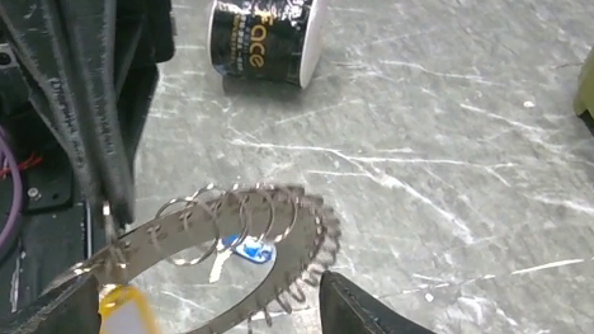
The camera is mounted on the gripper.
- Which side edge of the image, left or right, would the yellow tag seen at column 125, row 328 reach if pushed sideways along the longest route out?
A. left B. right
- B
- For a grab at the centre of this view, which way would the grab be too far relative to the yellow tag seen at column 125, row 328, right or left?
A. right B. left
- A
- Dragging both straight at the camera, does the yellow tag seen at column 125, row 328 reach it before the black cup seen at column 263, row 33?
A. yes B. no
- A
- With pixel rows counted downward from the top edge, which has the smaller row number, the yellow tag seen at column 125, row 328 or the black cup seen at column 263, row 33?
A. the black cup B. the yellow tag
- A
